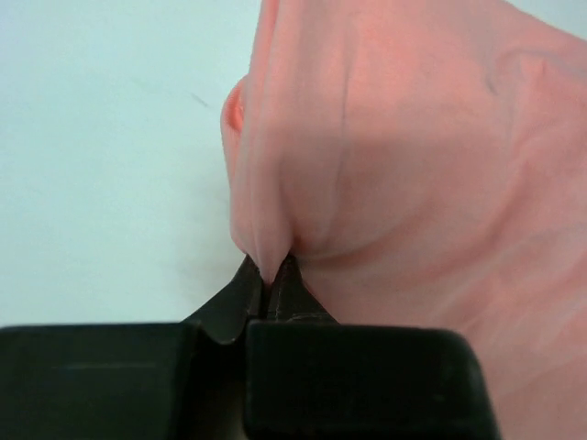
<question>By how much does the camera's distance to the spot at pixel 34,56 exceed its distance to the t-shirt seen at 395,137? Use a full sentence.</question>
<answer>Behind the t-shirt seen at 395,137, at a greater camera distance, sits the spot at pixel 34,56, by 0.045 meters.</answer>
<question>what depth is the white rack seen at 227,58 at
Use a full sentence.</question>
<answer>I can't find the white rack in this picture.</answer>
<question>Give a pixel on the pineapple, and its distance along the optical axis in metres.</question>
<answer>I can't find the pineapple in this picture.</answer>
